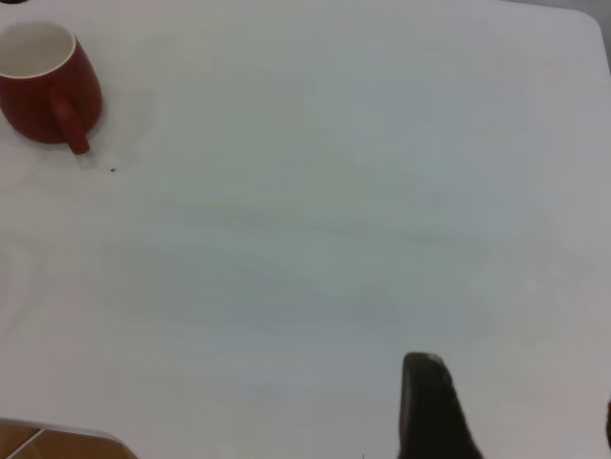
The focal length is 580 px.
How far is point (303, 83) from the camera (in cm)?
61.8
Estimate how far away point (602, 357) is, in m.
0.474
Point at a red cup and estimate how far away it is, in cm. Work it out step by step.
Location: (50, 86)
Edge pixels: (51, 23), (51, 142)
Span in pixels = 142 - 23 = 119 px
Actual span ≈ 10.8 cm
Depth = focal length * actual span / span in pixels = 580 * 10.8 / 119 = 52.6 cm
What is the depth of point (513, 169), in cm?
56.6
